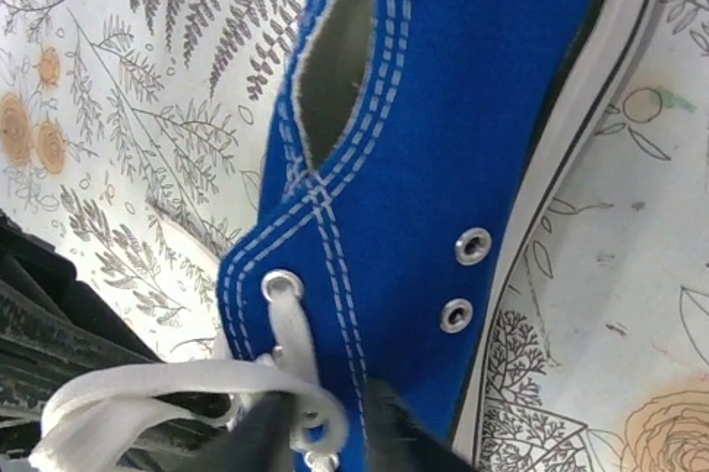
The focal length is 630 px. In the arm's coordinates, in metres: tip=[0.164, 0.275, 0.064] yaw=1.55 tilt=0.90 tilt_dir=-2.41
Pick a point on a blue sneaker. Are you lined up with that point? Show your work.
Blue sneaker: pixel (464, 54)
Spot straight below the gripper: (327, 391)
Gap right in the picture ≈ 0.029 m
Gap up in the picture ≈ 0.073 m
Picture right, in the arm's axes = (cos(yaw), sin(yaw)) = (cos(1.55), sin(1.55)) = (0.021, 1.000)
Picture up, in the arm's axes = (-sin(yaw), cos(yaw)) = (-1.000, 0.021)
Move = gap right * picture right + gap up * picture up = 0.029 * (0.021, 1.000) + 0.073 * (-1.000, 0.021) = (-0.072, 0.031) m
Goal = tip + move = (0.164, 0.275) + (-0.072, 0.031) = (0.092, 0.306) m
Distance to move = sqrt((-0.072)^2 + 0.031^2) = 0.078 m
Lined up (within 0.02 m)? 0.078 >= 0.02, so no
